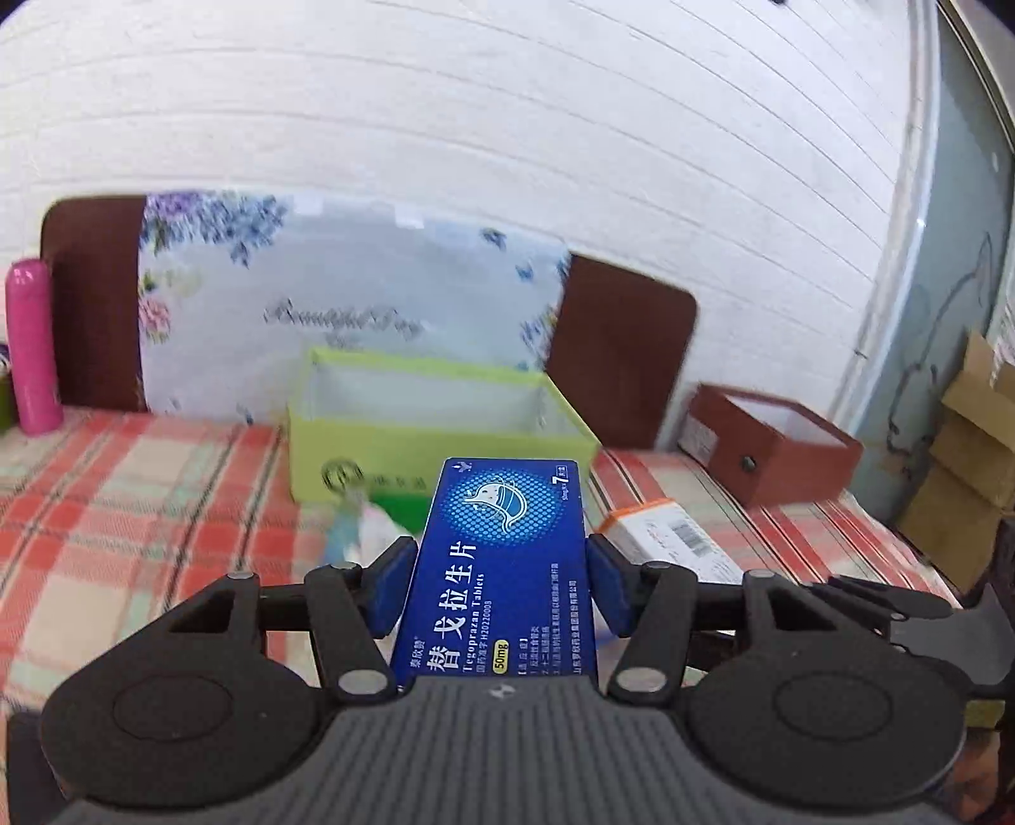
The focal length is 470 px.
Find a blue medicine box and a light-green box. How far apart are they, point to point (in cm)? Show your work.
Blue medicine box: at (498, 591), depth ≈ 12.2 cm
Light-green box: at (445, 402), depth ≈ 54.4 cm
Gap in the image plane ≈ 9.8 cm
Depth gap = 54.4 - 12.2 = 42.2 cm
Total distance = √(gap in the image plane² + depth gap²) = √(9.8² + 42.2²) = 43.3 cm
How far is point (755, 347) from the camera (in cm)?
68.1
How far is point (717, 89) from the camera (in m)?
0.465
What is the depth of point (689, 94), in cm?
46.3
